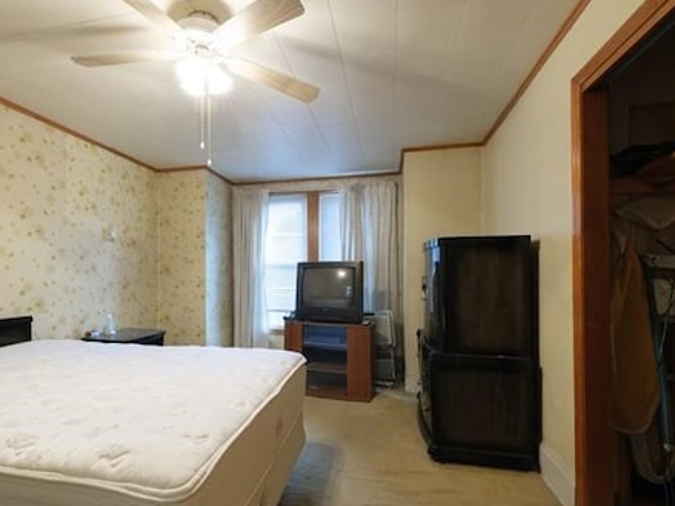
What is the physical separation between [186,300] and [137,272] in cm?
61

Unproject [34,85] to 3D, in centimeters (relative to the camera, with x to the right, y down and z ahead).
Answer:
(-199, -109, 213)

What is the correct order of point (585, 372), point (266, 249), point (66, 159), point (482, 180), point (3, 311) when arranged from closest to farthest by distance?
point (585, 372)
point (3, 311)
point (66, 159)
point (482, 180)
point (266, 249)

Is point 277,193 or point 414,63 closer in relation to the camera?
point 414,63

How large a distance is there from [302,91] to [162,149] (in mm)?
2186

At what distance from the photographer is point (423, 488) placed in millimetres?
1958

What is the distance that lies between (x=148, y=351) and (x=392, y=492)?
64.0 inches

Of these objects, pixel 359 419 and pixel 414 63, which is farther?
pixel 359 419

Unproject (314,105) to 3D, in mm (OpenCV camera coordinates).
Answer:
(-200, -1070, 2637)

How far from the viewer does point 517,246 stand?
232 centimetres

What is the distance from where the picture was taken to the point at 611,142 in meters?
2.13

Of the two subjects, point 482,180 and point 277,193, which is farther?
point 277,193

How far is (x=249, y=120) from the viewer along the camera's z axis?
2831 millimetres

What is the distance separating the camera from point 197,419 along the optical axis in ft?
3.48

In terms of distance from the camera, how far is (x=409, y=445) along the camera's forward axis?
2.47 metres

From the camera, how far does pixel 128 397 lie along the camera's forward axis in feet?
3.99

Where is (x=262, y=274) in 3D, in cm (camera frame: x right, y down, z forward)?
(-102, 29, 445)

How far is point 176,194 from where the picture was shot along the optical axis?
3981mm

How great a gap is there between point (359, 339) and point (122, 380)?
235cm

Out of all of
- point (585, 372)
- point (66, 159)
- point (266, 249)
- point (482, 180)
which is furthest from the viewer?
point (266, 249)

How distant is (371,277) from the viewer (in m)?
4.24

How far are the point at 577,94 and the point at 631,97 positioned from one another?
0.53 m

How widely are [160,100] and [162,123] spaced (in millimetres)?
423
